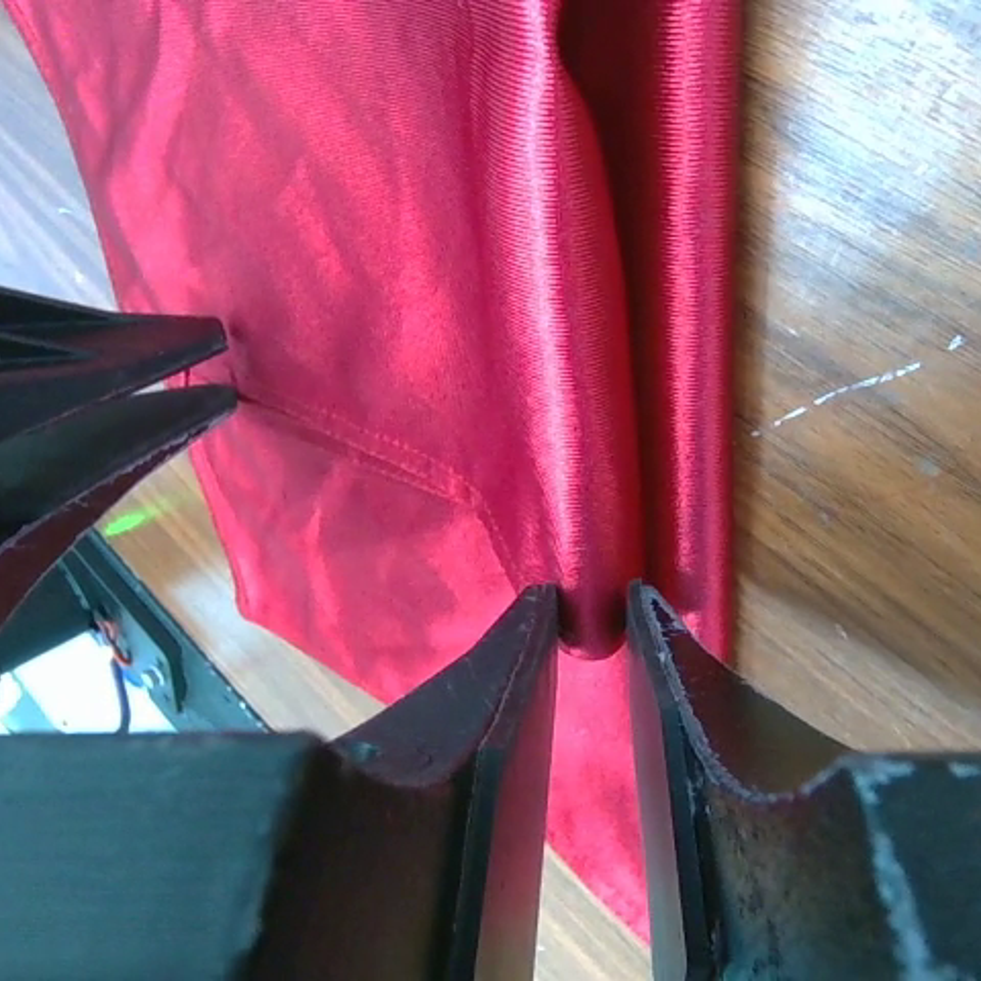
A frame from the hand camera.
**Ignoring left-right and up-down, how far ahead of the fingers along the approach axis is the cloth at (446, 213)? Answer in meters. Format: JSON**
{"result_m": 0.066}

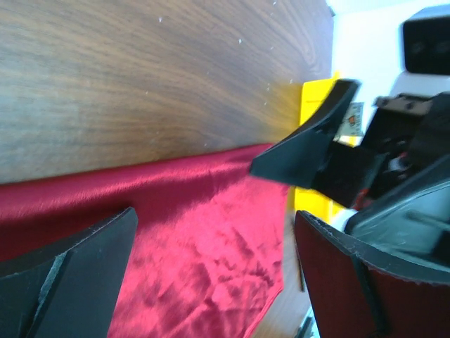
**Ignoring left-right and up-down, how far ahead of the fingers along the approach axis is the cloth at (204, 276)? Answer in meters. Format: JSON**
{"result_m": 0.011}

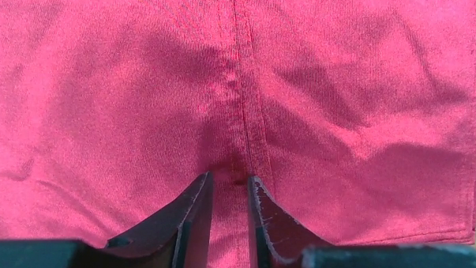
**Ignoring left-right and up-down, how far ahead of the fingers along the approach axis is the cloth at (317, 66)? Answer in meters. Format: JSON**
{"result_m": 0.033}

